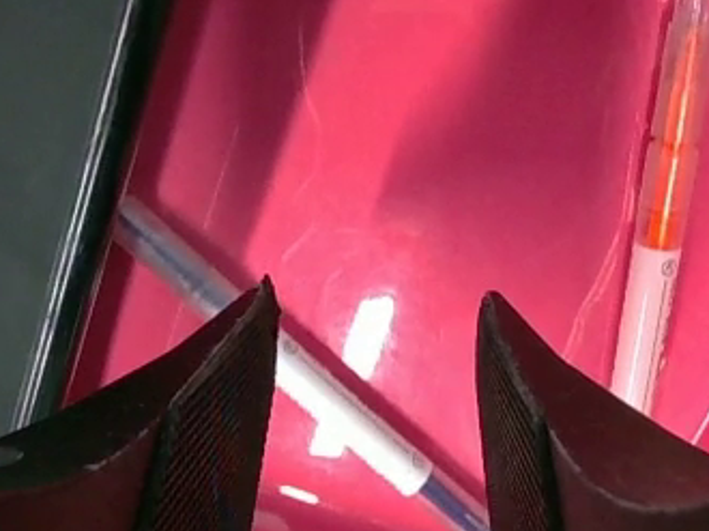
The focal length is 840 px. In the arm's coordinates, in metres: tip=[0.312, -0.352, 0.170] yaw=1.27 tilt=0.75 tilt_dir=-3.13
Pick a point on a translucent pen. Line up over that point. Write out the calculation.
Translucent pen: pixel (140, 231)
Going straight down, the gripper lands at: (428, 256)
Error right in the picture ≈ -0.053 m
Error up in the picture ≈ 0.008 m
Picture right, in the arm's axes = (cos(yaw), sin(yaw)) = (cos(1.27), sin(1.27)) = (0.296, 0.955)
Picture up, in the arm's axes = (-sin(yaw), cos(yaw)) = (-0.955, 0.296)
Move = error right × picture right + error up × picture up = -0.053 × (0.296, 0.955) + 0.008 × (-0.955, 0.296) = (-0.023, -0.048) m
New position = tip + move = (0.312, -0.352) + (-0.023, -0.048) = (0.289, -0.400) m
Length of the move = √((-0.023)² + (-0.048)²) = 0.053 m
Lined up before moving (within 0.02 m)? 0.053 ≥ 0.02, so no
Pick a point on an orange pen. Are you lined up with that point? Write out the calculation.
Orange pen: pixel (675, 127)
Going straight down, the gripper lands at: (428, 256)
Error right in the picture ≈ 0.050 m
Error up in the picture ≈ 0.029 m
Picture right, in the arm's axes = (cos(yaw), sin(yaw)) = (cos(1.27), sin(1.27)) = (0.296, 0.955)
Picture up, in the arm's axes = (-sin(yaw), cos(yaw)) = (-0.955, 0.296)
Move = error right × picture right + error up × picture up = 0.050 × (0.296, 0.955) + 0.029 × (-0.955, 0.296) = (-0.013, 0.056) m
New position = tip + move = (0.312, -0.352) + (-0.013, 0.056) = (0.299, -0.296) m
Length of the move = √((-0.013)² + 0.056²) = 0.057 m
Lined up (within 0.02 m)? 0.057 ≥ 0.02, so no
